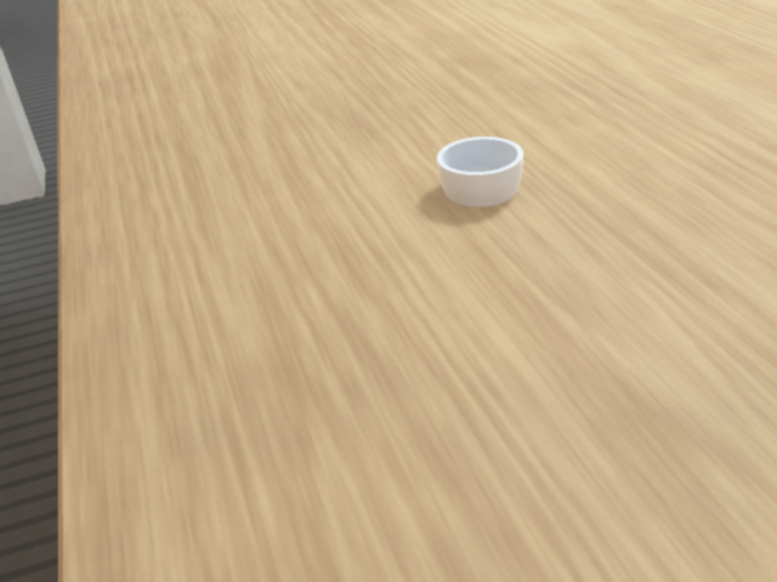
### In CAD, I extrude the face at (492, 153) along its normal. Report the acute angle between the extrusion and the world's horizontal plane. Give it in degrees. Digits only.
5

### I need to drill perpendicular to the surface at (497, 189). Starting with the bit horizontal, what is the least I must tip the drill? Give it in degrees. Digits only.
8

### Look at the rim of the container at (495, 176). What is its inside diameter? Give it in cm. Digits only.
3

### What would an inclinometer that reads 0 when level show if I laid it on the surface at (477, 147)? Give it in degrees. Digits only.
88

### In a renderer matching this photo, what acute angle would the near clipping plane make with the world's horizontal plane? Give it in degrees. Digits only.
56

